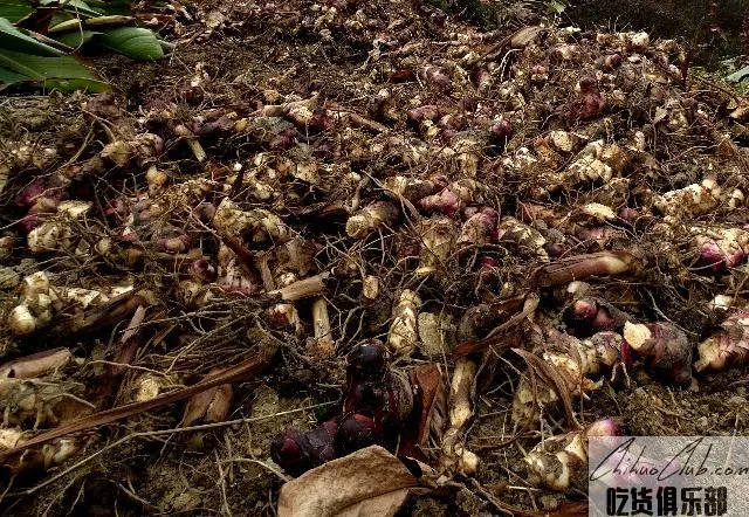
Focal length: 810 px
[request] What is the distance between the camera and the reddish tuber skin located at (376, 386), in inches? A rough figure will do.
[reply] ~31 inches
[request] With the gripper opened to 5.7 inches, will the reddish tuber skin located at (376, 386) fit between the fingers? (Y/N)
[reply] Y
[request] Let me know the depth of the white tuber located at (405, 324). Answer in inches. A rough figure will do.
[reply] ~35 inches
